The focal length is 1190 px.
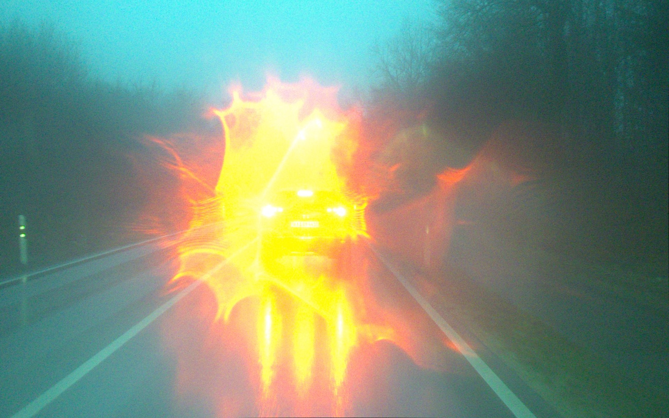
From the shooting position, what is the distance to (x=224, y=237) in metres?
21.4

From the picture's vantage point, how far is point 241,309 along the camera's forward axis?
2115 cm

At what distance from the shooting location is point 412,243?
2415 cm

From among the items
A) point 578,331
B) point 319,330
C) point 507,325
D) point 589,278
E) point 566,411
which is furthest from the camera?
point 589,278

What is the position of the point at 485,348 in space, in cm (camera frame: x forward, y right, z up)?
(1099, 141, -131)

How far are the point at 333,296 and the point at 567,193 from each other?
2235cm

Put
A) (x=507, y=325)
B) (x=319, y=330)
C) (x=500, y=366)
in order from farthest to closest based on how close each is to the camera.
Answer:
(x=319, y=330)
(x=507, y=325)
(x=500, y=366)

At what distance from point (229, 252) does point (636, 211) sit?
15907mm

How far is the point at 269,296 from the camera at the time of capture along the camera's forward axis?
21250mm

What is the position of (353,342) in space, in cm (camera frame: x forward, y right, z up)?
(2125, 38, -244)

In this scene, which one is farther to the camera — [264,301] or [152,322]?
[264,301]

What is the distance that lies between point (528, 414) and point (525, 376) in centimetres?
193

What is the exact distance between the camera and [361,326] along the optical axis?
2118 centimetres

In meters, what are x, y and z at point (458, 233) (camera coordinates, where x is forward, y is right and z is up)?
(24.05, 2.55, -0.58)

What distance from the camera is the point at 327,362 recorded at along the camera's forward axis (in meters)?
21.2

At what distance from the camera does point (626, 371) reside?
398 inches

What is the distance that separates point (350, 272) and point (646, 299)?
5.30 metres

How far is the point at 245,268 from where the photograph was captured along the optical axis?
21225mm

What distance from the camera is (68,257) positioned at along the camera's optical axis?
24.5 metres

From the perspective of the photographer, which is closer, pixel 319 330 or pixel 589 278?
pixel 319 330

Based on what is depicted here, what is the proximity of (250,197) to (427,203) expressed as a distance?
450cm

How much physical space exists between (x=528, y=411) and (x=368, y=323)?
13.1 metres

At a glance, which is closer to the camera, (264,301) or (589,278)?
(264,301)
